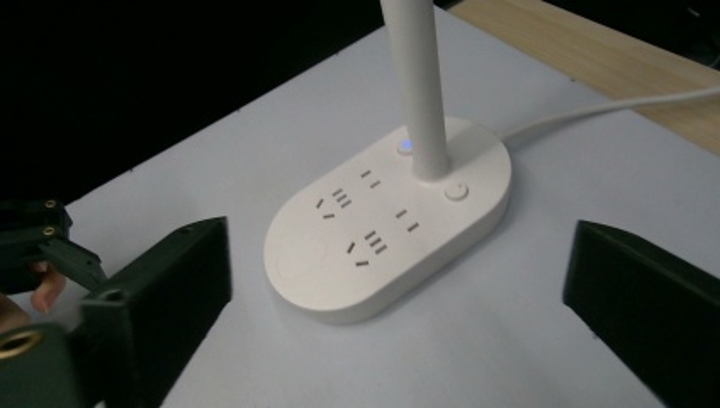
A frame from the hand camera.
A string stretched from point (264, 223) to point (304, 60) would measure 255 mm.
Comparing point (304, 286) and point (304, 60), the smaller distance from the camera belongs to point (304, 286).
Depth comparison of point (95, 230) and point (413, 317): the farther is point (95, 230).
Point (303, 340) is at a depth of 238 mm.
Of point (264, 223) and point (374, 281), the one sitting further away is point (264, 223).
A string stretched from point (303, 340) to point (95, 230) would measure 255 mm.
